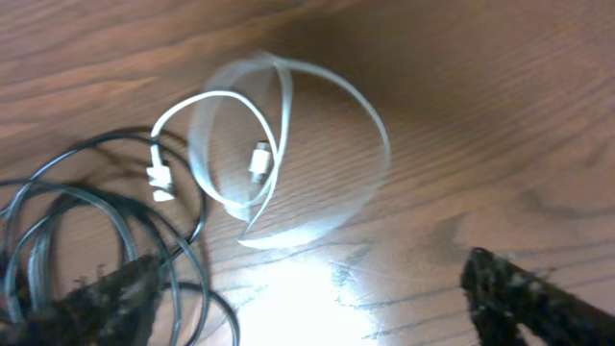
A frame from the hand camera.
Quick sanity check: the point at (494, 199) more than 110mm out from the camera? Reply YES or NO.
=> YES.
Let me know the depth of the point at (317, 100).
=> Around 239mm.
Estimate the distance between the camera and the point at (207, 136).
=> Around 242mm.
is the point at (183, 248) closer than 120mm to the camera
Reply YES or NO.
=> NO.
How far away from the viewer does the point at (211, 323) sit?
=> Around 247mm.
Let me know the depth of the point at (413, 142).
=> Around 238mm.
If I'm looking through this camera, how far away is the point at (193, 269)?
=> Around 245mm.
